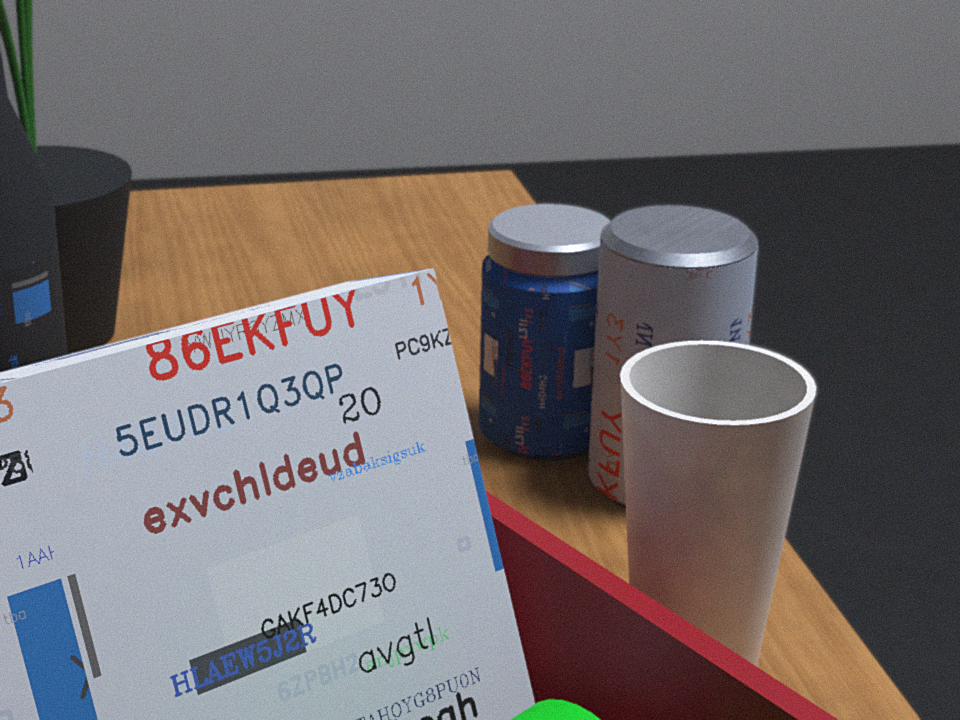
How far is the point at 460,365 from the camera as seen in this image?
2.924 feet

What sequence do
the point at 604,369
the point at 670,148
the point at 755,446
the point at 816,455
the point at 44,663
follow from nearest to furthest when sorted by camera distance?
the point at 44,663, the point at 755,446, the point at 604,369, the point at 816,455, the point at 670,148

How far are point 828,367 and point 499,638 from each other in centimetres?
210.2

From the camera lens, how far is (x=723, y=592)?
61.7 centimetres

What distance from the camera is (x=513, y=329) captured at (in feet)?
2.528

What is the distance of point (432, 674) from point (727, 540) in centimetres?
12.2

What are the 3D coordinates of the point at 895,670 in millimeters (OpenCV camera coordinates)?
(452, 338, 1893)

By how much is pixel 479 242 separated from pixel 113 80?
2.320 metres

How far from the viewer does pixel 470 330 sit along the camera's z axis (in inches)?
36.68

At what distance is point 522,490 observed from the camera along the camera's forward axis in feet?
2.539

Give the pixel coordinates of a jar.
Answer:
(539, 330)

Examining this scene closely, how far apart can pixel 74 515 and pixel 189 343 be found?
0.196 ft

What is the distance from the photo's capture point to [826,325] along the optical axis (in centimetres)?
274.1

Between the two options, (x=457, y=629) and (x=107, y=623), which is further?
(x=457, y=629)

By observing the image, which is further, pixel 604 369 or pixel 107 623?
pixel 604 369

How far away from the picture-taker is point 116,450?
49.1cm

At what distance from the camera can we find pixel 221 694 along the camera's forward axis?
0.506 meters

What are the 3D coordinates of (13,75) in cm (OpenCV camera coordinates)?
(-22.8, -13.9, 84.9)
